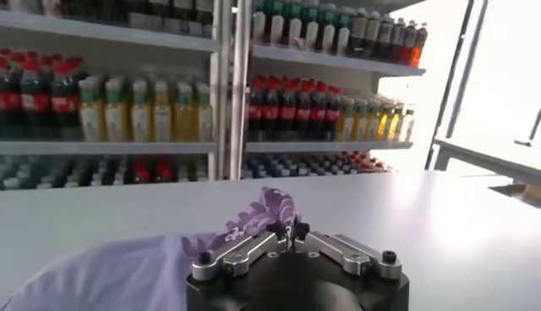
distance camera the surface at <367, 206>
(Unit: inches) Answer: 19.6 in
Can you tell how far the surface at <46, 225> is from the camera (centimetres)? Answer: 34.7 cm
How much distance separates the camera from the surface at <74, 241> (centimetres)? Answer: 32.4 cm
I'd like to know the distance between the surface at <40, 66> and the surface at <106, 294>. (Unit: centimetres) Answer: 90.6 cm
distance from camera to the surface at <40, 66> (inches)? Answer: 33.3 in
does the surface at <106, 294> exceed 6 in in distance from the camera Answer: yes
